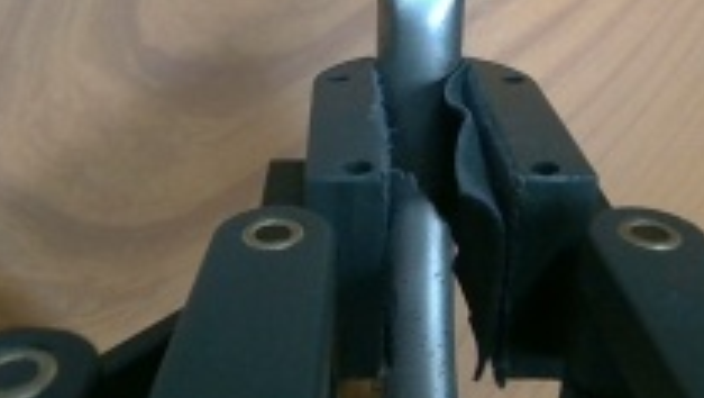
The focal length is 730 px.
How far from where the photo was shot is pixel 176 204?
0.410 feet

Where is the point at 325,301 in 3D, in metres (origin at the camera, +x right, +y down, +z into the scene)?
(-0.002, 0.009, 0.065)

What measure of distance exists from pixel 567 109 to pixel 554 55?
0.038 feet

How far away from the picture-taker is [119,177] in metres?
0.12

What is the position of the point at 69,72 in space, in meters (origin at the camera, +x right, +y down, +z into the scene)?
(-0.046, -0.020, 0.118)

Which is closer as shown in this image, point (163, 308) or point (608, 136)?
point (163, 308)

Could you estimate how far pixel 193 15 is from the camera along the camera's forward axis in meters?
0.12

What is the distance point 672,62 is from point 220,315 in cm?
13.5

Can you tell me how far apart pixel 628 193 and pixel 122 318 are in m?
0.11

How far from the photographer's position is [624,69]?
157mm

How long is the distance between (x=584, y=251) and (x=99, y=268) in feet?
0.26

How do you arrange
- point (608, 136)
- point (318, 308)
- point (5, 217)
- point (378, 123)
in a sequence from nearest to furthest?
point (318, 308), point (378, 123), point (5, 217), point (608, 136)

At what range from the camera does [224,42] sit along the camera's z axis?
0.415ft

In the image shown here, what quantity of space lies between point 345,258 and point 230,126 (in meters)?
0.06

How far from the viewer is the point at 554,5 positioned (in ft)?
0.49

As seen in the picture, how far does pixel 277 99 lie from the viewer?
13.1cm

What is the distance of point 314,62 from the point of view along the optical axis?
0.13m

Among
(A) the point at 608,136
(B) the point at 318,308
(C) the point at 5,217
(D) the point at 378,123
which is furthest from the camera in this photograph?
(A) the point at 608,136

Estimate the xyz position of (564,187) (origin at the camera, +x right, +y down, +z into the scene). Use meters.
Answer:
(0.022, -0.001, 0.077)

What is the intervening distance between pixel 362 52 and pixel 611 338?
8.2 centimetres

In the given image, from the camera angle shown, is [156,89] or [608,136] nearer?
[156,89]

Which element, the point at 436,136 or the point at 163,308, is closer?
the point at 436,136

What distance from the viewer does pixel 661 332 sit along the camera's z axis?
0.06 m
